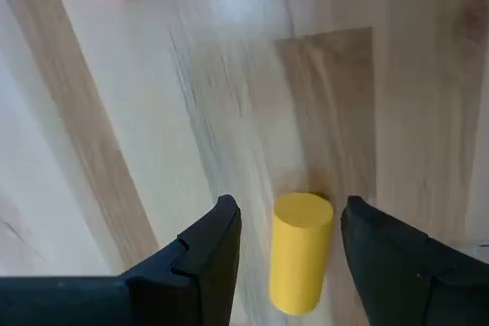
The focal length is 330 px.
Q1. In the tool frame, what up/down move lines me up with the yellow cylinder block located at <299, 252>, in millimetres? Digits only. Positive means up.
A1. -37

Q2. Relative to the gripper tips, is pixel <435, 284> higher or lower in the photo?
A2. lower

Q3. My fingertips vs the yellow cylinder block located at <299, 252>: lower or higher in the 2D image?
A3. higher

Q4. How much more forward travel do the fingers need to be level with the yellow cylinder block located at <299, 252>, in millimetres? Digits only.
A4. 29

